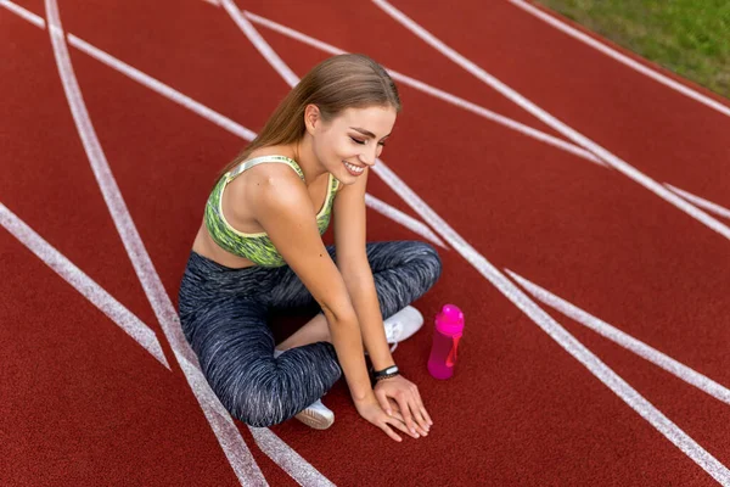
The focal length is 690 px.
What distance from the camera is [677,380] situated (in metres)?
3.29

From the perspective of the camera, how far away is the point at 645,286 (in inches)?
148

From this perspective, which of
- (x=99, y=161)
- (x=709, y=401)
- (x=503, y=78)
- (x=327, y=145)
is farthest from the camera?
(x=503, y=78)

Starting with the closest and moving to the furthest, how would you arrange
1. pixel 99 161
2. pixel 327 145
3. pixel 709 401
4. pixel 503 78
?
pixel 327 145 < pixel 709 401 < pixel 99 161 < pixel 503 78

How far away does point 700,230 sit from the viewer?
410cm

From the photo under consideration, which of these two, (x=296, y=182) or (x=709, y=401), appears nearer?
(x=296, y=182)

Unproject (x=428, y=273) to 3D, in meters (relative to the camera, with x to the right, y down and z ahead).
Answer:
(0.30, 0.14, 3.27)

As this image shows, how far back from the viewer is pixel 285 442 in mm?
2953

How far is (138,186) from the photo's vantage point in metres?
4.13

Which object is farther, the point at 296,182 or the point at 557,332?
the point at 557,332

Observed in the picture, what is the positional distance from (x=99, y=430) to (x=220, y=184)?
46.3 inches

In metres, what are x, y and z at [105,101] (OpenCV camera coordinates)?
(-1.77, -0.97, 4.70)

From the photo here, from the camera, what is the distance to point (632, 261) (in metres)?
3.89

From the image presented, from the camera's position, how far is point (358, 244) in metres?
3.02

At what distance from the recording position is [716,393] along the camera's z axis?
3244mm

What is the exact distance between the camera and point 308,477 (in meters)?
2.83

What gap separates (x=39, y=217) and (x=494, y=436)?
2.73m

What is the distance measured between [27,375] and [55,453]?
464 millimetres

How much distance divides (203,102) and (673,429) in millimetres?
3515

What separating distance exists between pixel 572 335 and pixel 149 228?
2.38m

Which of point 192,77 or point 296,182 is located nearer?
point 296,182

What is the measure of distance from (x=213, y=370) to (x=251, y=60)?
305 centimetres

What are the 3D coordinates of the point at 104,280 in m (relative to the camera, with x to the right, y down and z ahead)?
(-1.36, 0.19, 3.57)
